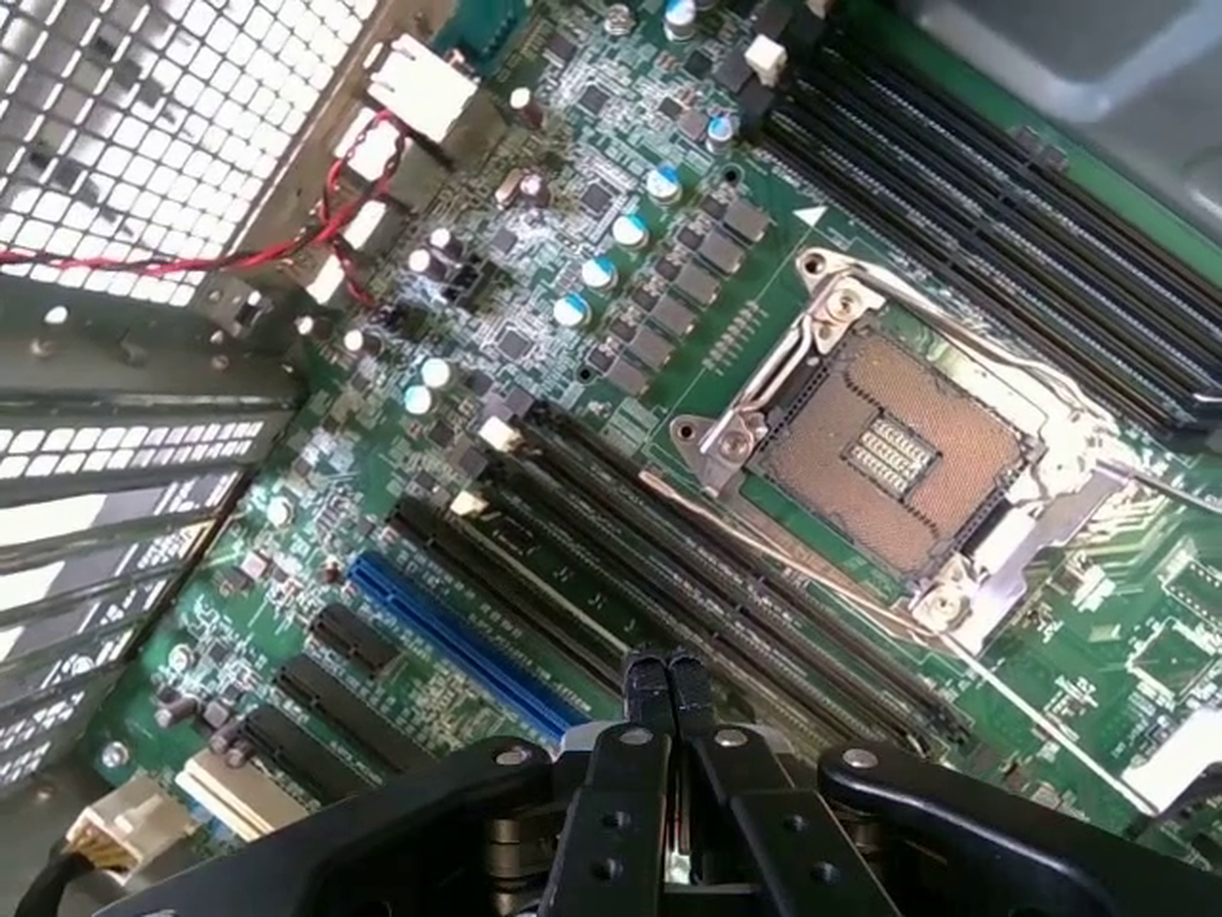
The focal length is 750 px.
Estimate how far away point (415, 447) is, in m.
0.220
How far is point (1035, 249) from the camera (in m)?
0.193
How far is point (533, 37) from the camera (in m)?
0.207
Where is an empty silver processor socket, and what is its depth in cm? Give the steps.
Pixel: (888, 449)
Edges: (804, 389), (982, 521)
Span in the image = sqrt((982 - 804)^2 + (521 - 389)^2) = 222 px
Physical span: about 5.8 cm
Distance = focal length * physical span / span in the image = 750 * 5.8 / 222 = 19.6 cm
